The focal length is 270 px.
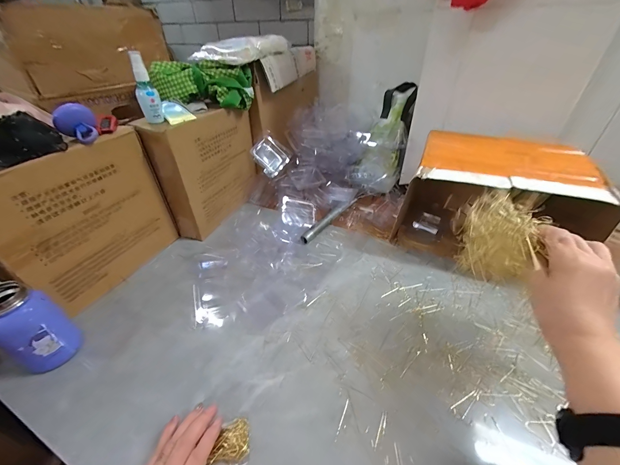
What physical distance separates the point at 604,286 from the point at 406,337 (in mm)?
268

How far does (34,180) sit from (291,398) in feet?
1.640

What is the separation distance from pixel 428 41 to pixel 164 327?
866 millimetres

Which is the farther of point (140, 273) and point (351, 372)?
point (140, 273)

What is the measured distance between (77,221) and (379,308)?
1.865 ft

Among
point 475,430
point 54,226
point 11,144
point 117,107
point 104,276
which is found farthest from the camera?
point 117,107

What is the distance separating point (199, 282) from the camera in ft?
1.839

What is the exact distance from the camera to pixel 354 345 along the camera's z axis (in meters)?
0.447

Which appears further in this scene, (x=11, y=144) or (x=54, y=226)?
(x=54, y=226)

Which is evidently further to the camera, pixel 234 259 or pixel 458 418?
pixel 234 259

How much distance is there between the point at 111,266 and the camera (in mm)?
548

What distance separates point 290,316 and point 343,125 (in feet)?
2.074

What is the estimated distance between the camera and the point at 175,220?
0.655 m

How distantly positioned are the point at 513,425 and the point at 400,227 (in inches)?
16.89

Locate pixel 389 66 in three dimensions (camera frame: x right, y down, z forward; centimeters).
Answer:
(24.6, -51.7, 83.4)

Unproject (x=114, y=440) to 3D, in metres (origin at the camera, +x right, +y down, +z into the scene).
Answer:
(-0.259, 0.276, 0.355)

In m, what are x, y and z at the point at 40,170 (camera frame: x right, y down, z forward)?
(-0.411, -0.094, 0.408)

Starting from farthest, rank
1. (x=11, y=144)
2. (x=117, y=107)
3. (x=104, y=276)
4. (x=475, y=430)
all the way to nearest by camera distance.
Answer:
(x=117, y=107) → (x=104, y=276) → (x=11, y=144) → (x=475, y=430)

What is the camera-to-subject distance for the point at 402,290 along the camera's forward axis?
0.544 meters

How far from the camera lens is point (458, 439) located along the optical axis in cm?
34.4

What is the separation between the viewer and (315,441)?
1.132 ft

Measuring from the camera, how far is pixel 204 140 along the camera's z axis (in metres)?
0.612

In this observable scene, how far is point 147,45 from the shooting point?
0.645 m
